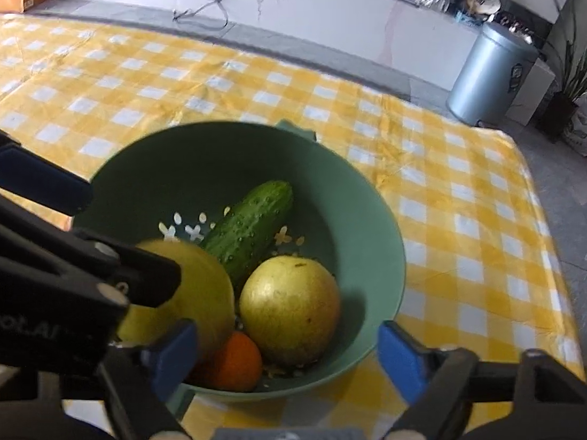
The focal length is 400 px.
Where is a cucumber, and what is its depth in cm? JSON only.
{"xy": [240, 239], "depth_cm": 25.7}
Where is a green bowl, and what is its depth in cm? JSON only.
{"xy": [177, 179], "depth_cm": 28.2}
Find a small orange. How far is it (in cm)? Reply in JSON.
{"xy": [234, 369], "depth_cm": 20.2}
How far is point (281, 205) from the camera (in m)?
0.281
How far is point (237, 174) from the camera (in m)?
0.298
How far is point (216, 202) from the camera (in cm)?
31.1
